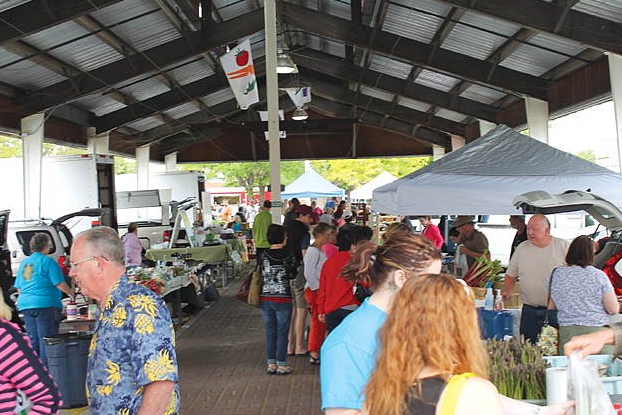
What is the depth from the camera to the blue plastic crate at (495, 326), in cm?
702.0
